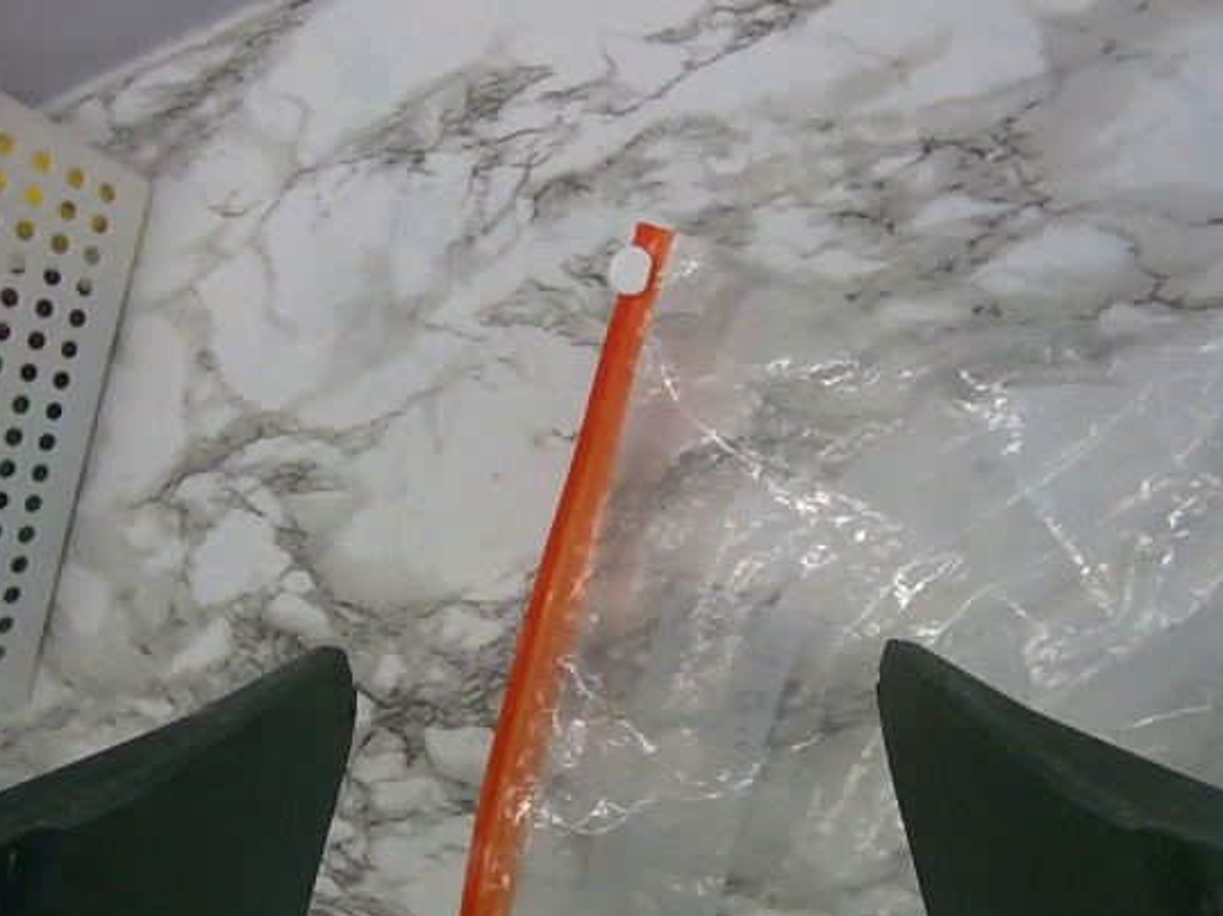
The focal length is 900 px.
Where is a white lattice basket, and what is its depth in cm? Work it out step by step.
Position in the image: (44, 228)
Edges: (32, 112), (32, 676)
Span in the image = 676 - 112 = 564 px
Actual span ~ 26.0 cm
Distance = focal length * actual span / span in the image = 900 * 26.0 / 564 = 41.5 cm
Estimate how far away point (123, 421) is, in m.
0.430
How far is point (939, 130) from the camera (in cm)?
29.3
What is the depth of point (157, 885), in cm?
9.0
